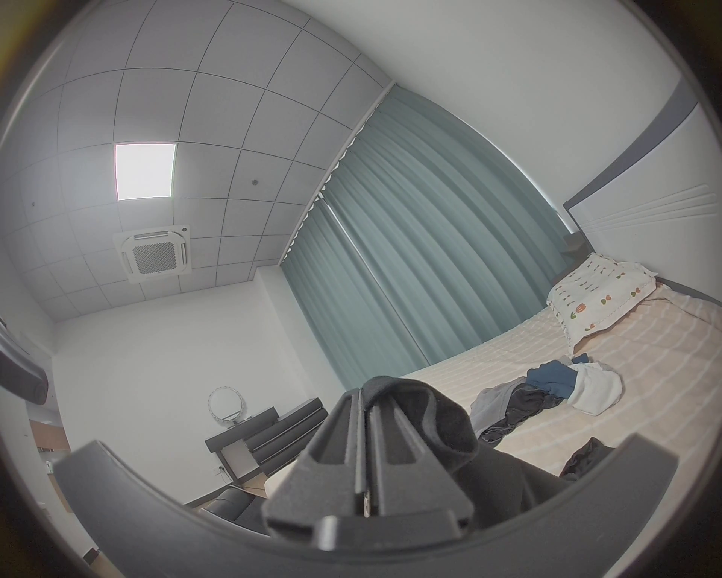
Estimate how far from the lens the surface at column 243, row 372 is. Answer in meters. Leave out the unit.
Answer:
2.474
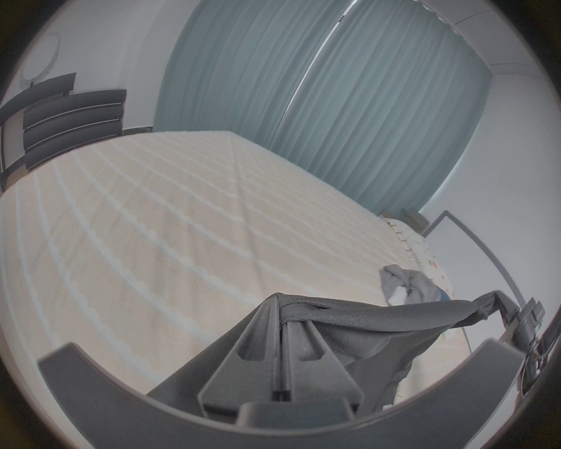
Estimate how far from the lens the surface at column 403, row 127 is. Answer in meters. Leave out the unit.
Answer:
0.945
